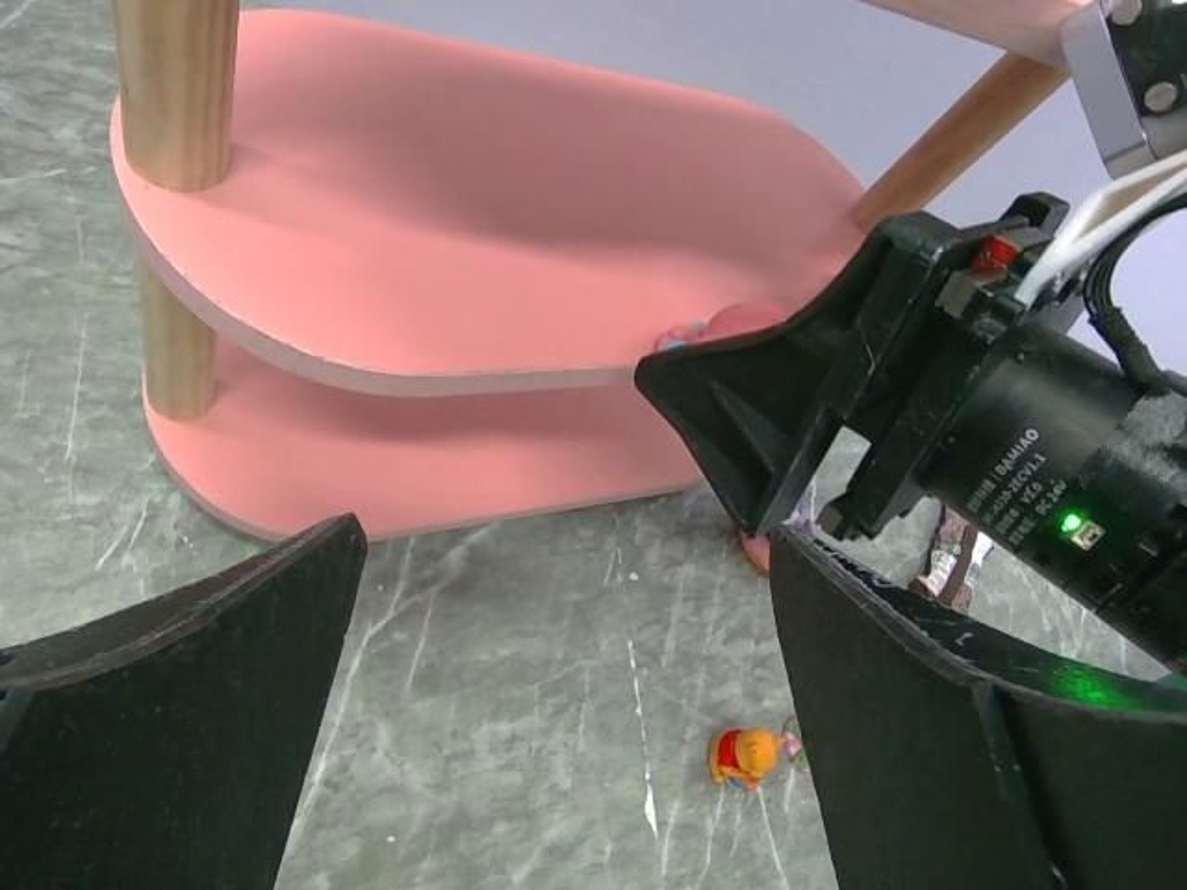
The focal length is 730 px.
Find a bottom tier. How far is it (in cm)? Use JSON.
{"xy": [290, 453], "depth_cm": 38.4}
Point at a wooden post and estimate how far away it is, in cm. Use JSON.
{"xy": [1021, 82], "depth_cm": 33.8}
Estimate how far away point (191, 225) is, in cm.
22.9
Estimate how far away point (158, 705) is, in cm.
8.1
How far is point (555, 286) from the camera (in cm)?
29.0
